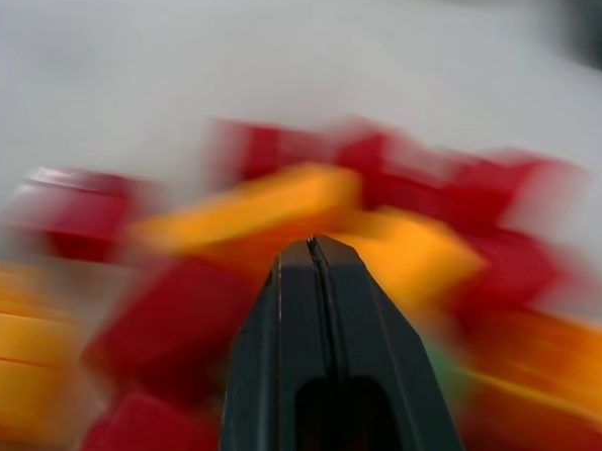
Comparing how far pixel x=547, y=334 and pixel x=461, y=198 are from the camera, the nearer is pixel x=547, y=334.
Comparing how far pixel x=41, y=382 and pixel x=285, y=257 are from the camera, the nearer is pixel x=285, y=257.
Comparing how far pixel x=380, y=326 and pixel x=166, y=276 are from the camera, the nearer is pixel x=380, y=326.
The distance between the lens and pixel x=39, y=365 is 4.3 in.
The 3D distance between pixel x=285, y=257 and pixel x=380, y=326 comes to 1.0 in.
